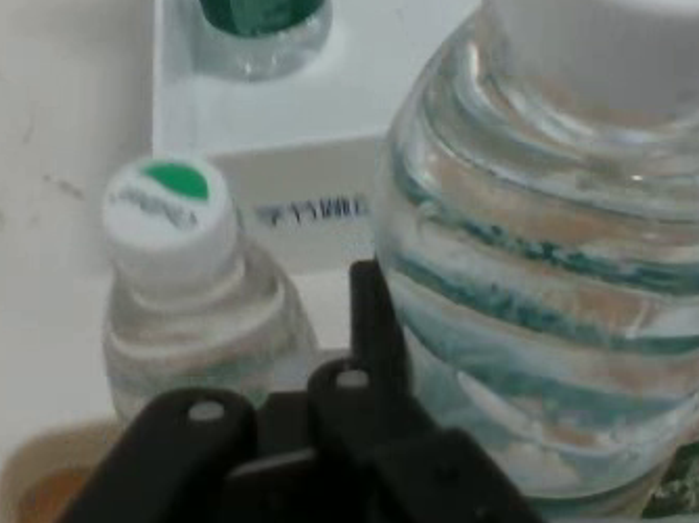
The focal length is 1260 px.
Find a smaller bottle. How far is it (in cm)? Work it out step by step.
Position in the image: (204, 306)
Edges: (112, 293), (280, 270)
Size in pixels = √((280 − 112)² + (293 − 270)²) = 170 px
Real size ≈ 4.4 cm
Distance from the camera = focal length × real size / size in pixels = 1260 × 4.4 / 170 = 32.6 cm
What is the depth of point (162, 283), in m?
0.309
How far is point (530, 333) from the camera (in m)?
0.156
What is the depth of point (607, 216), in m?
0.142
